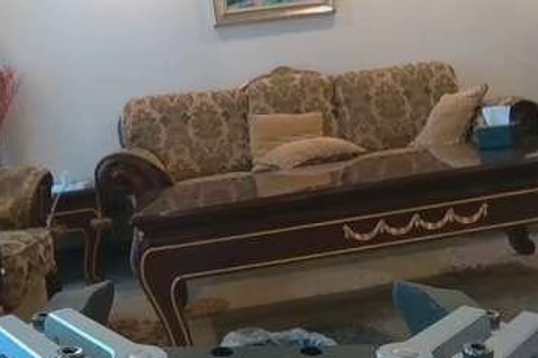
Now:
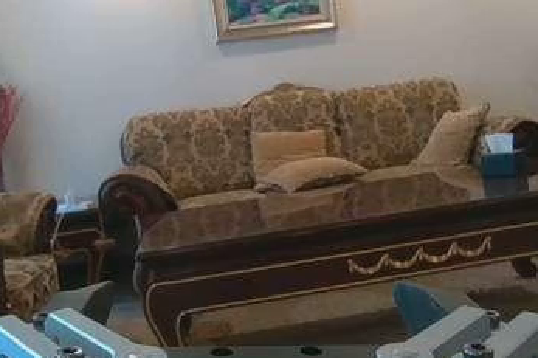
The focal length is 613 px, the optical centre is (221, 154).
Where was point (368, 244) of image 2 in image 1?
[364, 210]
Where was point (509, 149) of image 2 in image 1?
[506, 121]
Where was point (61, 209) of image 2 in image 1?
[57, 189]
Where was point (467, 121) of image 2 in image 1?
[465, 102]
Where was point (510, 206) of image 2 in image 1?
[507, 174]
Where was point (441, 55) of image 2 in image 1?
[439, 39]
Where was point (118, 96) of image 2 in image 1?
[116, 80]
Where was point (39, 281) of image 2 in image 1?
[34, 250]
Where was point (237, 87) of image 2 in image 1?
[235, 71]
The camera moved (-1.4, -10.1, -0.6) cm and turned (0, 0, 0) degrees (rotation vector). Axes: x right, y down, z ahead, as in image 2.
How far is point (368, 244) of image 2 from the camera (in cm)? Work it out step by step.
Same point in image 1: (364, 210)
Lens distortion: small
Corrected for the turn = (364, 210) rotated by (0, 0, 0) degrees = (364, 210)
Parallax in y = 210 - 244 = -34 px
Pixels from centre = 210 - 154 = 56 px
Depth = (focal length * move down - pixels from centre * move ahead) / parallax = (613 * (-10.1) - 56 * (-0.6)) / (-34) = (-6191.3 - (-33.6)) / (-34) = -6157.7 / (-34) = 181.1 cm
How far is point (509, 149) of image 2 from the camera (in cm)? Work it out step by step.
Same point in image 1: (506, 121)
Lens distortion: small
Corrected for the turn = (506, 121) rotated by (0, 0, 0) degrees = (506, 121)
Parallax in y = 121 - 149 = -28 px
Pixels from centre = 121 - 154 = -33 px
Depth = (focal length * move down - pixels from centre * move ahead) / parallax = (613 * (-10.1) - (-33) * (-0.6)) / (-28) = (-6191.3 - 19.8) / (-28) = -6211.1 / (-28) = 221.8 cm
